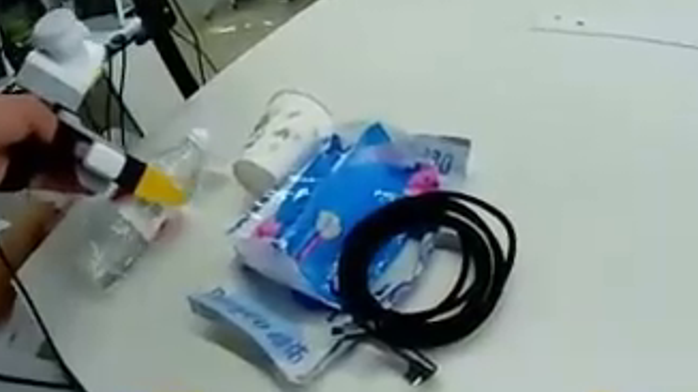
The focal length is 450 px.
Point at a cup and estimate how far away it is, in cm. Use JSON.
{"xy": [294, 123], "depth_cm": 36.8}
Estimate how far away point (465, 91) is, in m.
0.443
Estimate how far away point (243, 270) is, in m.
0.315
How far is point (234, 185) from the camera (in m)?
0.426
